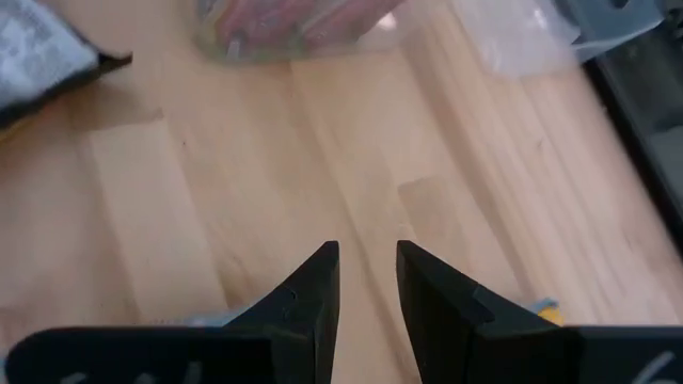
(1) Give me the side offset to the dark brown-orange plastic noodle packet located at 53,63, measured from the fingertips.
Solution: Left 145mm
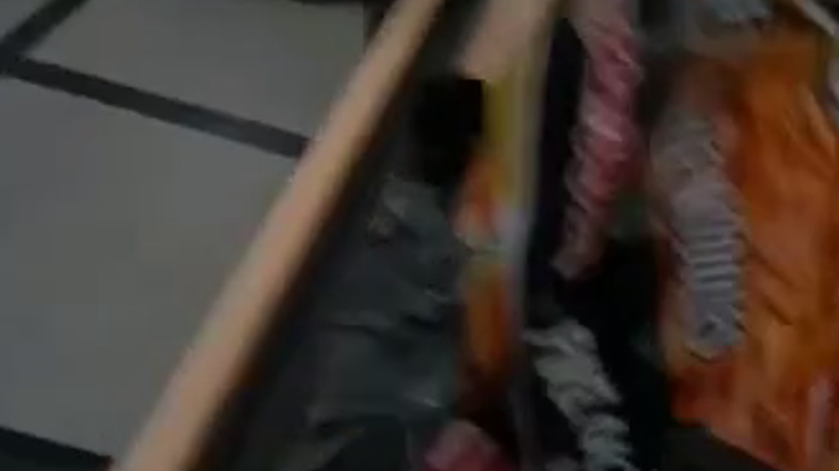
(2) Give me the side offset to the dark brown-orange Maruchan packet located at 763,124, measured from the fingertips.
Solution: Right 43mm
